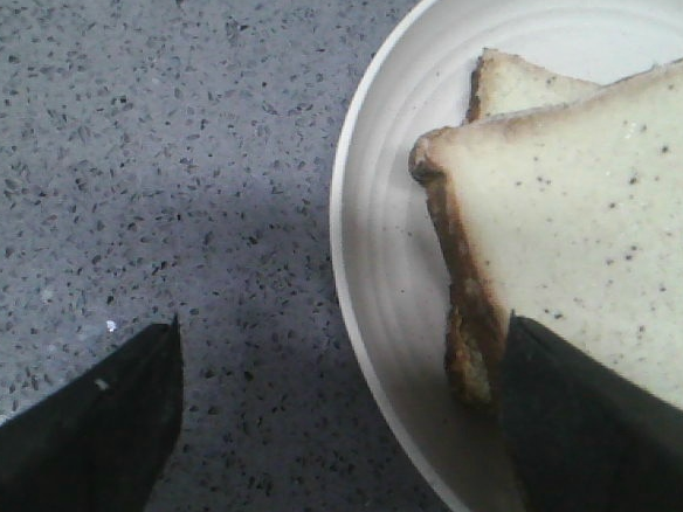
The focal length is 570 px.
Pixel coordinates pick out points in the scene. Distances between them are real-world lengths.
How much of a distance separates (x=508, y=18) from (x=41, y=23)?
151 millimetres

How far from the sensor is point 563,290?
140mm

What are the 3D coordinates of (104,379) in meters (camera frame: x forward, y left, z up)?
(0.085, 0.034, -0.018)

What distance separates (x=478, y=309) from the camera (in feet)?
0.467

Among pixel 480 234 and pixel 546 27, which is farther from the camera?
pixel 546 27

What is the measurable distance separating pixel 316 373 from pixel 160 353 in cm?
7.9

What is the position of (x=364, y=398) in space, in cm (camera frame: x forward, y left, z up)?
(17.2, -0.7, -4.2)

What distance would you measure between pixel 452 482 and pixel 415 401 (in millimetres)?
21

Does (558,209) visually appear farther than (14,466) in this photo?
Yes

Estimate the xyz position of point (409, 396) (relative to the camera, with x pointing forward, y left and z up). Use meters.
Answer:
(0.157, -0.018, -0.038)

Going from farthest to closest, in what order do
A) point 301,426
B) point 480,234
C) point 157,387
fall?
1. point 301,426
2. point 480,234
3. point 157,387

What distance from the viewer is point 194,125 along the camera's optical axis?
0.179 m

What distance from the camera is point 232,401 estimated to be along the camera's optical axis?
16.6 cm

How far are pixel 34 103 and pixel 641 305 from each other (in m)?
0.179

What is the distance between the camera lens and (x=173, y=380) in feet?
0.341

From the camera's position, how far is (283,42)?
18.9 cm

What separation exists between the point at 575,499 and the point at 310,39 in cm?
15.7

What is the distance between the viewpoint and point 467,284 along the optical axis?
143 mm

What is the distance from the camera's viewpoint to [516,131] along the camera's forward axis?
0.142 metres

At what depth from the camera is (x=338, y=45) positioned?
0.629 ft

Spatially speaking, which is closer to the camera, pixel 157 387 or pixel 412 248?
pixel 157 387

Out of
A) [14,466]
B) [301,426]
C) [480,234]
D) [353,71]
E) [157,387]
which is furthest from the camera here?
[353,71]

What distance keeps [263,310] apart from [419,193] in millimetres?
61
